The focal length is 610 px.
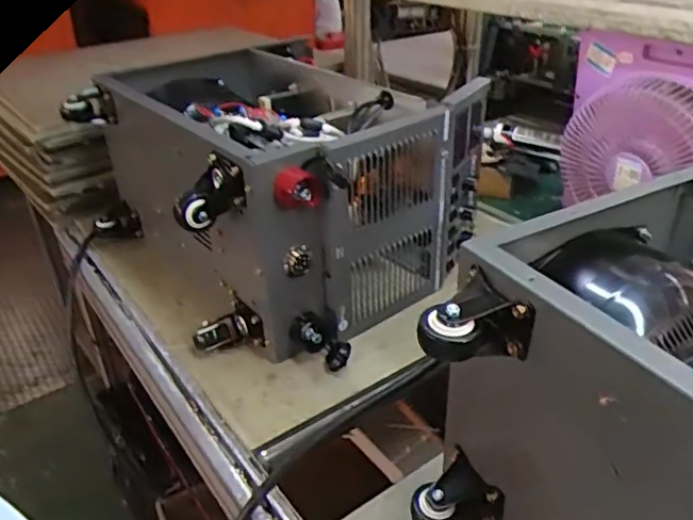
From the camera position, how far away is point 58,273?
225.3cm

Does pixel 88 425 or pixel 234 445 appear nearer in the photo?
pixel 234 445

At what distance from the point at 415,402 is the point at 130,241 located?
1.895 feet

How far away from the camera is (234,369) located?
80.1cm

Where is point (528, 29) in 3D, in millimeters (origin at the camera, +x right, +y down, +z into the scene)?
(470, -595, 1566)

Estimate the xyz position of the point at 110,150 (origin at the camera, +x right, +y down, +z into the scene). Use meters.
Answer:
(-0.405, -0.187, 1.039)

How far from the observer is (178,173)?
0.857 metres

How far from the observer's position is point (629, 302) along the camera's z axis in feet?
1.634

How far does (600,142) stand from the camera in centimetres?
91.6

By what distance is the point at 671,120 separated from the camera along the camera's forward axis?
829mm

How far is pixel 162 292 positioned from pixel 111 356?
27.9cm

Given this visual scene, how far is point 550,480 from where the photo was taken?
1.810ft

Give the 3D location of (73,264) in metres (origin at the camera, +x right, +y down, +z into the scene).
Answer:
(-0.497, 0.009, 1.107)

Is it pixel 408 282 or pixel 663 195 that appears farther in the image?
pixel 408 282

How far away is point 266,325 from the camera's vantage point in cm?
81.4

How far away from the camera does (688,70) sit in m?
0.801

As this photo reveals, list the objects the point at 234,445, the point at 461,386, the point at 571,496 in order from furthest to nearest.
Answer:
the point at 234,445
the point at 461,386
the point at 571,496

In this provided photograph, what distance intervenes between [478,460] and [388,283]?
42.3 centimetres

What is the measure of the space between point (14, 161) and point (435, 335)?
105.5cm

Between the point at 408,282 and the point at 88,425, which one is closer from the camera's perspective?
the point at 408,282

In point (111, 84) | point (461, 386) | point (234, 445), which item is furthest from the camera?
point (111, 84)

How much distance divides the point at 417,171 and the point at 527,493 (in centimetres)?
61.4

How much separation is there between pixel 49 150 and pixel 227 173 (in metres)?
0.566
